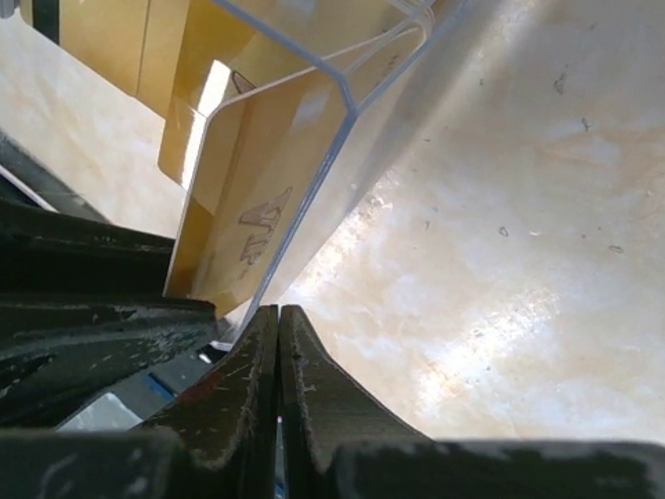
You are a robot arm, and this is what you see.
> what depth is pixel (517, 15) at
about 0.135 m
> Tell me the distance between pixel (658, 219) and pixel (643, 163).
about 0.015 m
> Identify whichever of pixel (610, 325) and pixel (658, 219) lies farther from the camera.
pixel (610, 325)
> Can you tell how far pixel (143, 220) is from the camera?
about 0.263 m
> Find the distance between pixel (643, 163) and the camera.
about 0.141 m
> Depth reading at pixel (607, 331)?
about 0.174 m
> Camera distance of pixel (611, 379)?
about 0.184 m
